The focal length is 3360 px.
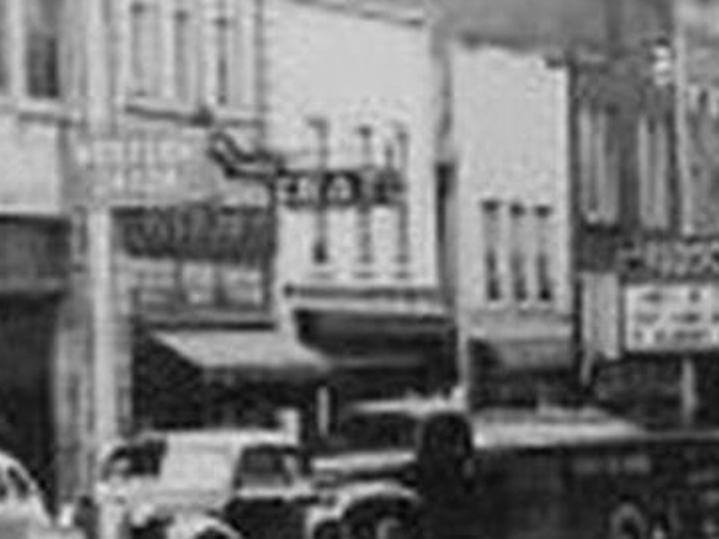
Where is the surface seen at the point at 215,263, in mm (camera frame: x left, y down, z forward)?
(2050, -85, 47748)

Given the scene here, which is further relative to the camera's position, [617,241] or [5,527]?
[617,241]

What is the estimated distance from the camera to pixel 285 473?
34748 millimetres

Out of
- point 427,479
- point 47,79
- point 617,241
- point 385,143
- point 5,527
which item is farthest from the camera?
point 617,241

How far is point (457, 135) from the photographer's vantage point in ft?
184

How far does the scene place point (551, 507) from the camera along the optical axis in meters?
38.2

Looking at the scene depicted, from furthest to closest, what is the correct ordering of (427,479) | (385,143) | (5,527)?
1. (385,143)
2. (427,479)
3. (5,527)

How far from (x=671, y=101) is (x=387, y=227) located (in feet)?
50.2

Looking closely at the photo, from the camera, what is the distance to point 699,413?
2637 inches

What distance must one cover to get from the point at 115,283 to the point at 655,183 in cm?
2348

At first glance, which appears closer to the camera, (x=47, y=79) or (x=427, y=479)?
(x=427, y=479)

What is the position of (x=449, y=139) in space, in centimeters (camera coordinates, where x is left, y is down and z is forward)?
(-150, -216, 5578)

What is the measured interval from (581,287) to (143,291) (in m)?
16.6

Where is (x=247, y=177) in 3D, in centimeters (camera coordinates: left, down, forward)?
(158, -130, 4731)

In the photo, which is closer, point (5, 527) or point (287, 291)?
point (5, 527)

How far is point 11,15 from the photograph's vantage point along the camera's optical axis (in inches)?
1716

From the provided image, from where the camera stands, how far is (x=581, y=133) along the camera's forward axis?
62194mm

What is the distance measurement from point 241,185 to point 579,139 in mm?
15477

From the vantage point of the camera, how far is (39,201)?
43.6m

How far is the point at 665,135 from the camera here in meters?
67.0

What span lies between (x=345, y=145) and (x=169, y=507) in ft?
64.0

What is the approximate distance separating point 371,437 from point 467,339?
1861 cm

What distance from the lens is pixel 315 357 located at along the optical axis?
4850 centimetres
